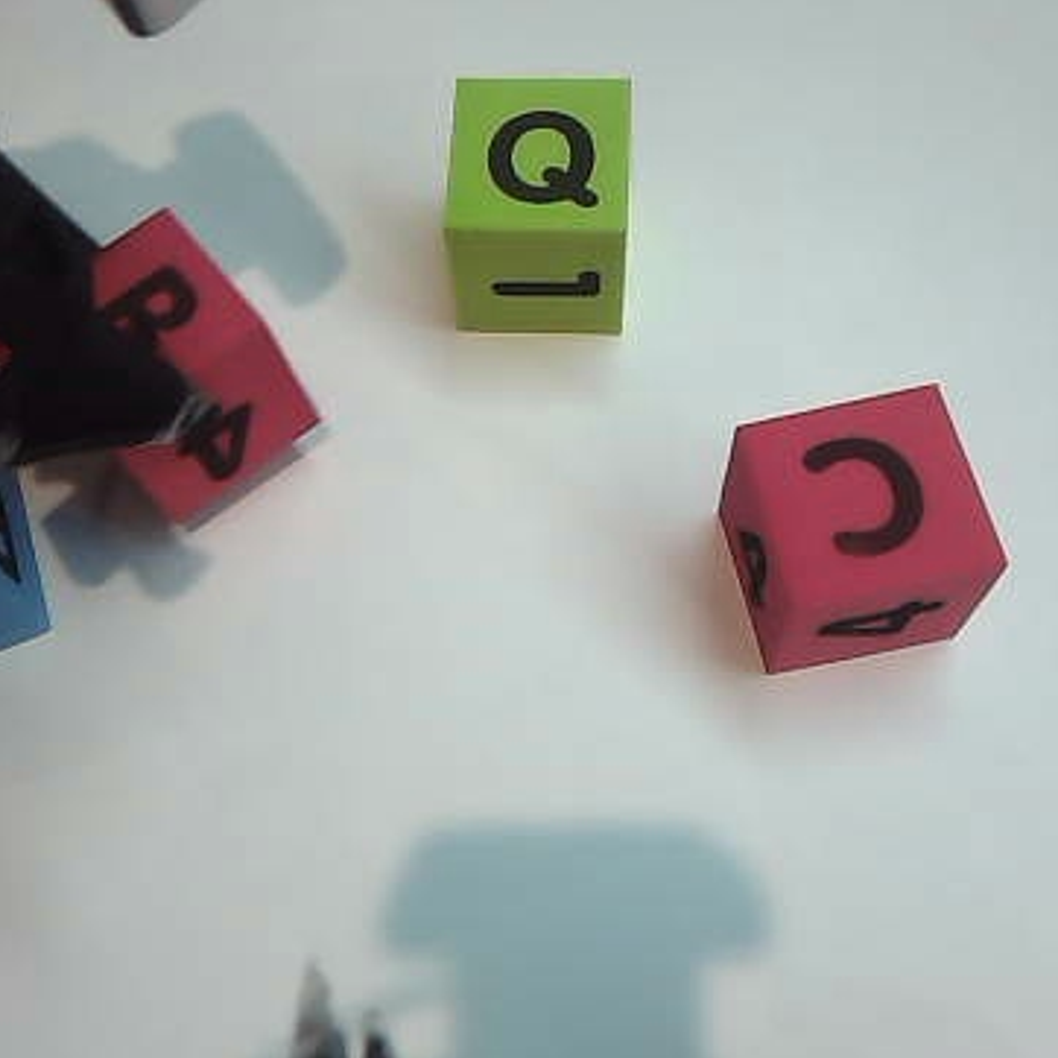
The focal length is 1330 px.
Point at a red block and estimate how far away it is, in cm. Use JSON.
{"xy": [854, 518], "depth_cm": 31.5}
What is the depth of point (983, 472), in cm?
37.2
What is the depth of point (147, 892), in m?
0.342
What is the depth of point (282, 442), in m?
0.369
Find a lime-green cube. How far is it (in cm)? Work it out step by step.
Position in the image: (536, 206)
Edges: (537, 80), (537, 331)
Apparent span = 331 - 80 = 251 px
Actual span: about 7.0 cm
Depth = focal length * actual span / apparent span = 1330 * 7.0 / 251 = 37.1 cm
